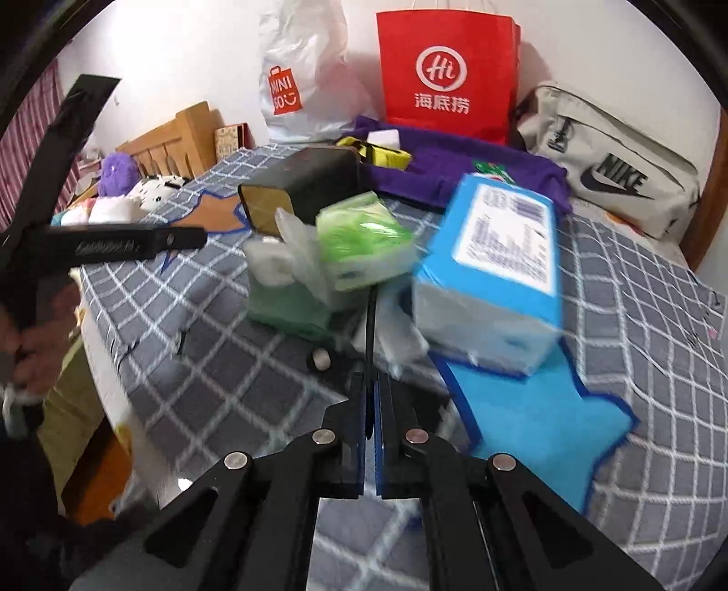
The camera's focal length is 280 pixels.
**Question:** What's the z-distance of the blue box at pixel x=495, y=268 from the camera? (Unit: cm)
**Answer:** It's roughly 14.8 centimeters from the lens.

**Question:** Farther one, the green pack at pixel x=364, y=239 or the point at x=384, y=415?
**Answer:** The green pack at pixel x=364, y=239 is deeper.

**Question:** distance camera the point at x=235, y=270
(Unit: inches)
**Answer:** It's 9.7 inches away.

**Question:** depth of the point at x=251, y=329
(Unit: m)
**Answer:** 0.201 meters from the camera.

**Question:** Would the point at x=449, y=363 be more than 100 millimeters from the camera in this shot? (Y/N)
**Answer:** Y.

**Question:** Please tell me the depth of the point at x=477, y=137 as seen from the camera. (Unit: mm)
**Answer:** It's 378 millimeters away.

